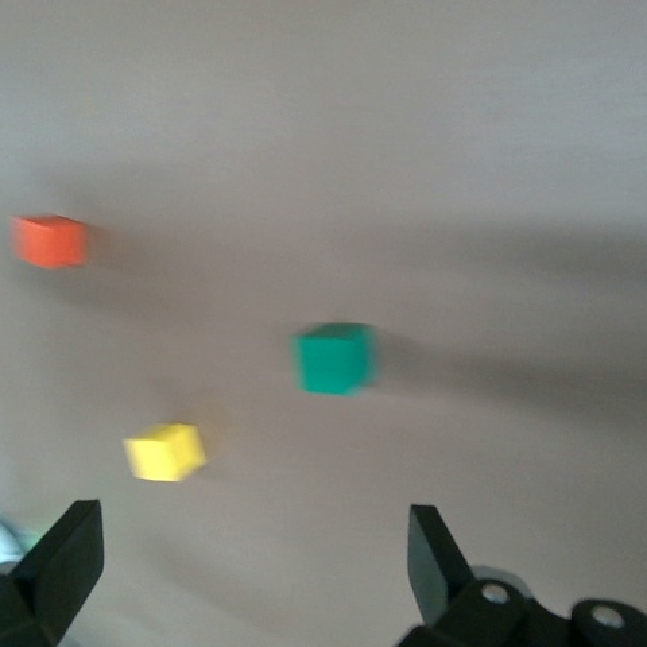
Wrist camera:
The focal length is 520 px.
Query: From the jaws, how far left or right is the block @ 166,452?
Result: left by 12.7 cm
Query: Compute the distance along the gripper's forward axis from the finger tips to the block @ 166,452.
Result: 40.1 cm
